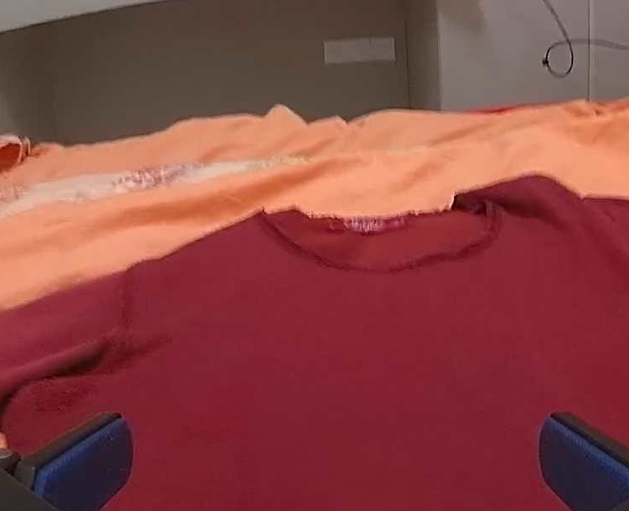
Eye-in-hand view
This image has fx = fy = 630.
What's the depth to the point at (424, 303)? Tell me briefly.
Roughly 0.39 meters from the viewpoint.
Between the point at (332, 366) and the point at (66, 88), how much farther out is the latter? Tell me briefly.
Around 1.93 meters deeper.
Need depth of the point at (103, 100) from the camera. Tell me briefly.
Estimated at 2.30 meters.
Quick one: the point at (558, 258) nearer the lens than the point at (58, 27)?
yes
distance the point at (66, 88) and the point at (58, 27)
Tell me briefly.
Looks like 0.24 meters.
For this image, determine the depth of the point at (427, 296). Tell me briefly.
0.39 meters from the camera.
